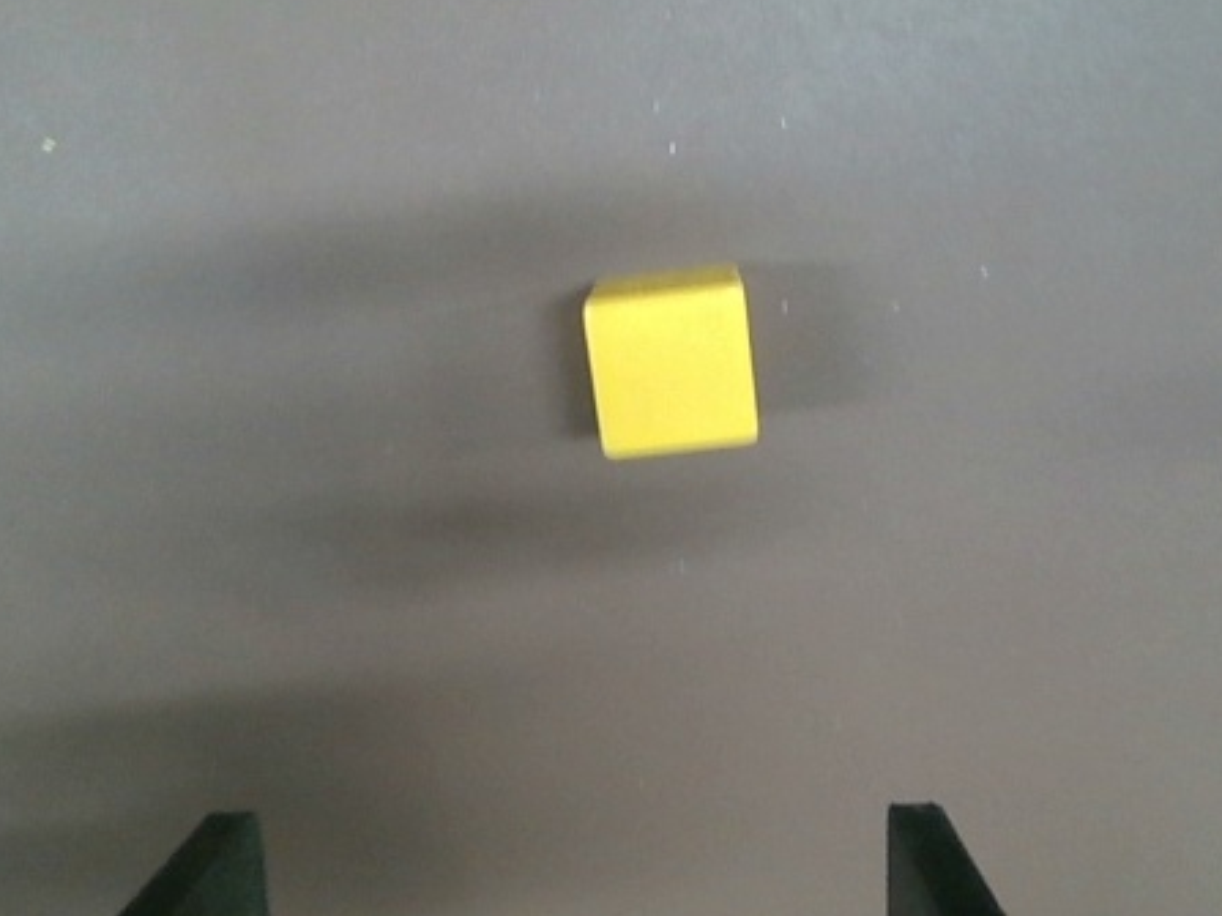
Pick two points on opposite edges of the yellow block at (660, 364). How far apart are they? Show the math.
True size ≈ 5.1 cm
Endpoints: (590, 373), (750, 353)
Apparent size = √((750 − 590)² + (373 − 353)²) = 161 px
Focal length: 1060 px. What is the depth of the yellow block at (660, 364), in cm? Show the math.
Depth = focal length × true size / apparent size = 1060 × 5.1 / 161 = 33.6 cm
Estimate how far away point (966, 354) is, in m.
0.37
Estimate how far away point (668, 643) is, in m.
0.41
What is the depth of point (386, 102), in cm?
35.6
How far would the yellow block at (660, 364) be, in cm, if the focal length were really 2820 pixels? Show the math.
Depth = focal length × true size / apparent size = 2820 × 5.1 / 161 = 89.3 cm
